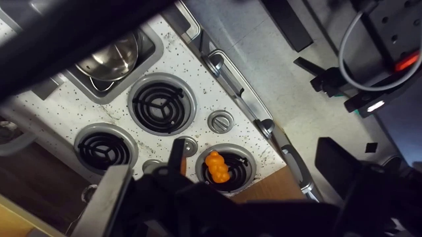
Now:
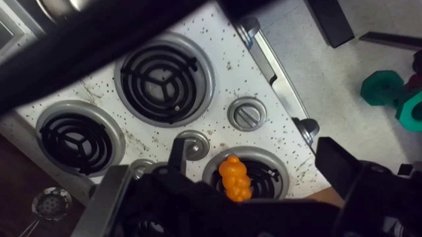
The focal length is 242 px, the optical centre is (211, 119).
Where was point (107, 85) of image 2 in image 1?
[123, 110]
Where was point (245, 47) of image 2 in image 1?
[213, 78]
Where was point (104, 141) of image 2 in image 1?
[123, 149]
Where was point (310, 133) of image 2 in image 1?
[267, 129]
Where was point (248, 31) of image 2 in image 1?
[215, 66]
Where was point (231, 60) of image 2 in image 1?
[205, 87]
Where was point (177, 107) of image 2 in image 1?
[172, 122]
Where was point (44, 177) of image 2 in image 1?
[82, 179]
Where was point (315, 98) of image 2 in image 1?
[287, 95]
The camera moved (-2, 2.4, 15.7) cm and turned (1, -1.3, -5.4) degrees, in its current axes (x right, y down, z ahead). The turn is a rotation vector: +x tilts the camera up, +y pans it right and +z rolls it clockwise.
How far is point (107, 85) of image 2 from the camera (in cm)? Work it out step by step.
Match in image 1: (123, 110)
Lens distortion: small
With the camera's turn undone = (123, 110) rotated by (-1, 1.3, 5.4) degrees = (130, 106)
Parallax in x = 130 - 107 = 23 px
Pixels from centre = 130 - 211 = -81 px
Depth = (focal length * move right - pixels from centre * move ahead) / parallax = (242 * (-2) - (-81) * 15.7) / 23 = (-484 - (-1271.7)) / 23 = 787.7 / 23 = 34.2 cm
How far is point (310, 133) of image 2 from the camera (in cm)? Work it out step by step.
Match in image 1: (267, 129)
Lens distortion: small
With the camera's turn undone = (267, 129) rotated by (-1, 1.3, 5.4) degrees = (271, 139)
Parallax in x = 271 - 310 = -39 px
Pixels from centre = 271 - 211 = 60 px
Depth = (focal length * move right - pixels from centre * move ahead) / parallax = (242 * (-2) - 60 * 15.7) / (-39) = (-484 - 942) / (-39) = -1426 / (-39) = 36.6 cm
